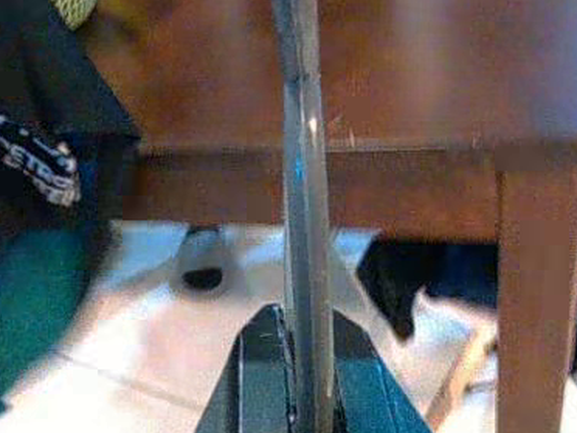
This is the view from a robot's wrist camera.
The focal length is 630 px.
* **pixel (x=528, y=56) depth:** 390 millimeters
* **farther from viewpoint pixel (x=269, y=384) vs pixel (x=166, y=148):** Pixel (x=166, y=148)
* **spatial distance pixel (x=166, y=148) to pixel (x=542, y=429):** 311 millimeters
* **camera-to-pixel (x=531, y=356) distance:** 398 millimeters
